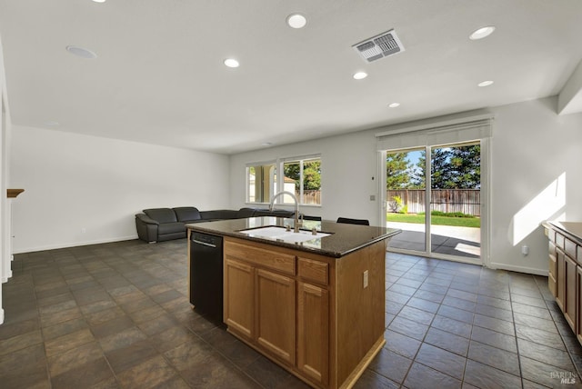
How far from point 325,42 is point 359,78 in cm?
85

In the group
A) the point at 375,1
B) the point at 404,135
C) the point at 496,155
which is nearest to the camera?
the point at 375,1

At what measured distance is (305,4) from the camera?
1.70 m

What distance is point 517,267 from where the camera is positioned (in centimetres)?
365

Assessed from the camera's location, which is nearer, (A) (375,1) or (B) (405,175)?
(A) (375,1)

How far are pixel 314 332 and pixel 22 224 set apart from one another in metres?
6.50

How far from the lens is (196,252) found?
7.97ft

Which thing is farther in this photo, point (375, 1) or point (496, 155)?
point (496, 155)

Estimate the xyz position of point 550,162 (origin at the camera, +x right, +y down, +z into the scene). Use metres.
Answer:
(3.74, -0.47, 3.40)

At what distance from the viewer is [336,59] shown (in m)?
2.40

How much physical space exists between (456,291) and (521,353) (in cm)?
120

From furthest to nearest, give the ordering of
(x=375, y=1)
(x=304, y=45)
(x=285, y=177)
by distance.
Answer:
(x=285, y=177)
(x=304, y=45)
(x=375, y=1)

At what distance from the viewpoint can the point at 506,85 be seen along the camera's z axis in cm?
303

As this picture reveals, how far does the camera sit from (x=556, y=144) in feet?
11.1

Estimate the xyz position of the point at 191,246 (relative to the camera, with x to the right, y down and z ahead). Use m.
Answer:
(-1.05, 0.55, 2.50)

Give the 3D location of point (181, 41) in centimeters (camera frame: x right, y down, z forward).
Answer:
(-99, -138, 212)

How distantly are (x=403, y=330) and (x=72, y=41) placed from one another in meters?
3.99

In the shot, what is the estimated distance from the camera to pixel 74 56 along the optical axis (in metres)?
2.38

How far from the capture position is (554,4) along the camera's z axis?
1.70m

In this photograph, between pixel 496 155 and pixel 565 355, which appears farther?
pixel 496 155

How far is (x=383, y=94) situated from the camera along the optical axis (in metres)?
3.28

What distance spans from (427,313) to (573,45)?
2.88 meters

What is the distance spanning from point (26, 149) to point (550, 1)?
793cm
